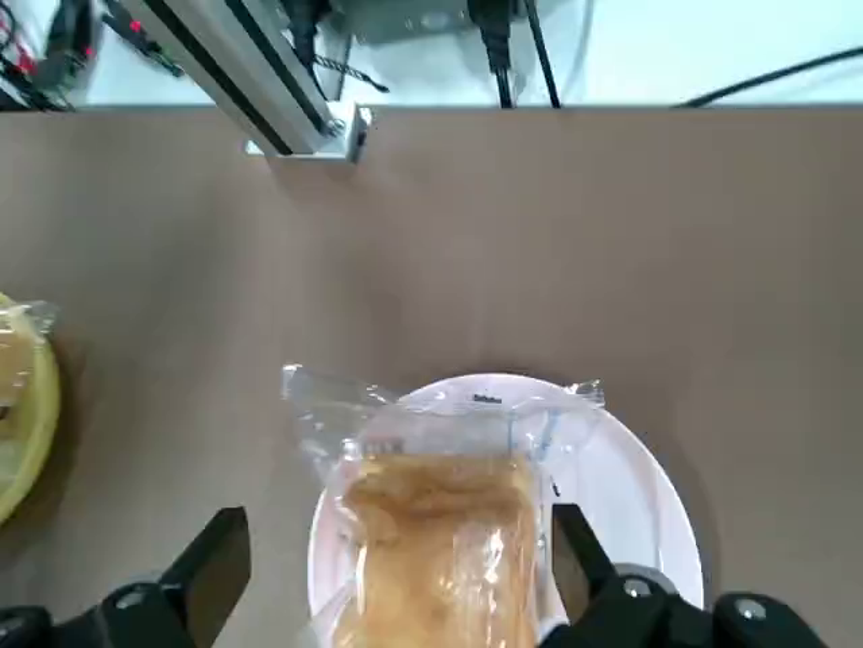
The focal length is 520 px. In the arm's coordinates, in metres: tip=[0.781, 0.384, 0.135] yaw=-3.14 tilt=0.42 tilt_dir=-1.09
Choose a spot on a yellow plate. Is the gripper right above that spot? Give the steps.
Yellow plate: at (28, 428)
Where the gripper would land: (449, 494)
Error right in the image ≈ -0.274 m
Error up in the image ≈ 0.035 m
Image right, in the arm's axes = (cos(yaw), sin(yaw)) = (cos(-3.14), sin(-3.14)) = (-1.000, -0.002)
Image up, in the arm's axes = (-sin(yaw), cos(yaw)) = (0.002, -1.000)
Move = error right × image right + error up × image up = -0.274 × (-1.000, -0.002) + 0.035 × (0.002, -1.000) = (0.274, -0.034) m
Goal = tip + move = (0.781, 0.384) + (0.274, -0.034) = (1.055, 0.350) m
Distance to move = √(0.274² + (-0.034)²) = 0.276 m
Lined up (within 0.02 m)? 0.276 ≥ 0.02, so no
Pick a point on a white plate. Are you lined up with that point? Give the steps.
White plate: at (625, 493)
Where the gripper would land: (449, 494)
Error right in the image ≈ 0.079 m
Error up in the image ≈ -0.001 m
Image right, in the arm's axes = (cos(yaw), sin(yaw)) = (cos(-3.14), sin(-3.14)) = (-1.000, -0.002)
Image up, in the arm's axes = (-sin(yaw), cos(yaw)) = (0.002, -1.000)
Move = error right × image right + error up × image up = 0.079 × (-1.000, -0.002) + (-0.001) × (0.002, -1.000) = (-0.079, 0.001) m
Goal = tip + move = (0.781, 0.384) + (-0.079, 0.001) = (0.702, 0.385) m
Distance to move = √((-0.079)² + 0.001²) = 0.079 m
Lined up (within 0.02 m)? 0.079 ≥ 0.02, so no
